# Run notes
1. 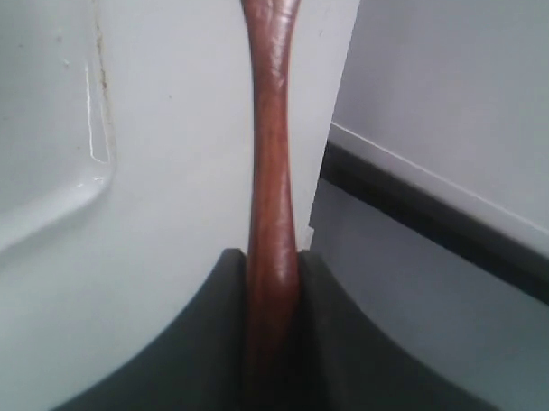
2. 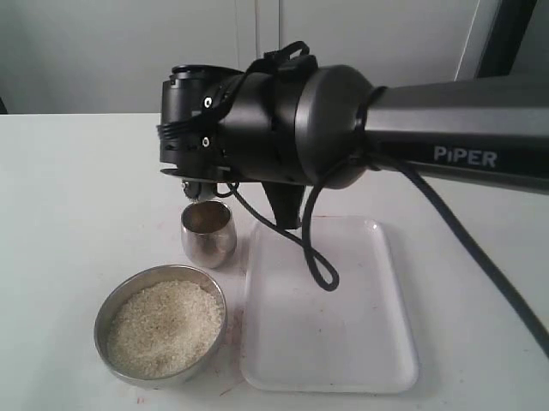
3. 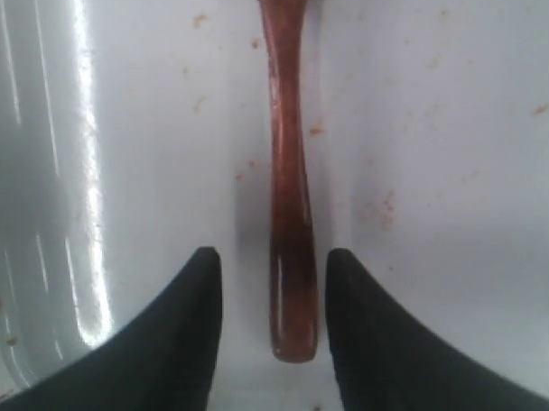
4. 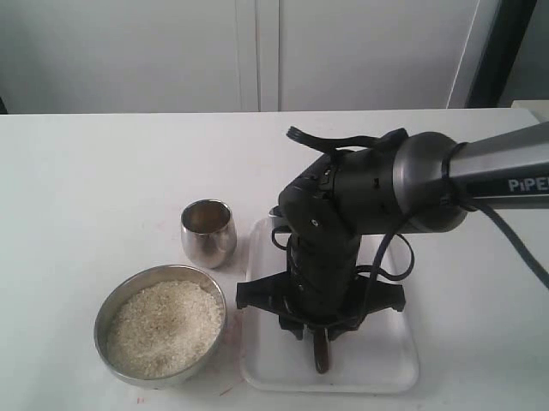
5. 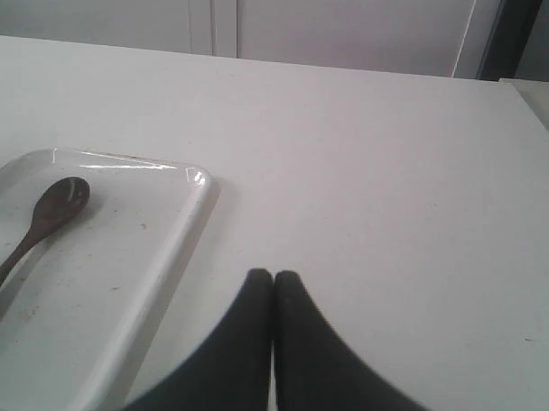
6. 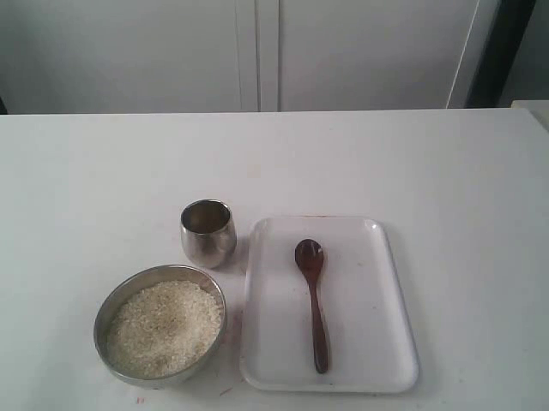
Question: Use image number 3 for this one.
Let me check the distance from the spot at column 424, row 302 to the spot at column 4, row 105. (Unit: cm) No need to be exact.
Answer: about 14 centimetres

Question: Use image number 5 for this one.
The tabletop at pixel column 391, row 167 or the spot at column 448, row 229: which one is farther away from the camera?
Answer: the tabletop at pixel column 391, row 167

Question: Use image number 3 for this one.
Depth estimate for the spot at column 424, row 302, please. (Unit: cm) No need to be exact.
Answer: about 15 centimetres

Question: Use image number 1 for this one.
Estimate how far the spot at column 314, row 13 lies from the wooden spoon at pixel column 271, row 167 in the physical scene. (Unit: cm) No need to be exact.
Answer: about 39 centimetres

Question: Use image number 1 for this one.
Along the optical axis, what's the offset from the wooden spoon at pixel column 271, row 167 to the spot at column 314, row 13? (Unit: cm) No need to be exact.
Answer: about 34 centimetres

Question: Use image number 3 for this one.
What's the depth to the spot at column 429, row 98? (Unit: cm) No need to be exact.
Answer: about 13 centimetres

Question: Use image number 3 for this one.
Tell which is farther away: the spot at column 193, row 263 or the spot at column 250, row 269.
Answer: the spot at column 250, row 269

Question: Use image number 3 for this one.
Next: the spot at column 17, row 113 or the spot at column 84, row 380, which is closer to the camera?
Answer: the spot at column 84, row 380

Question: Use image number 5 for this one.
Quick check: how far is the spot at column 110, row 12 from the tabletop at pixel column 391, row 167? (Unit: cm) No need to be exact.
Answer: about 68 centimetres

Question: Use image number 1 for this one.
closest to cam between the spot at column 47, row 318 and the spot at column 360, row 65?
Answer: the spot at column 47, row 318

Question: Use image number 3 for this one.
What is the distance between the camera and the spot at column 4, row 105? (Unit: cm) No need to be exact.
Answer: about 13 centimetres

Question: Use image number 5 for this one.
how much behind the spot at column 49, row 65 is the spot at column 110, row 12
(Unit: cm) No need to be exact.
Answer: about 18 centimetres

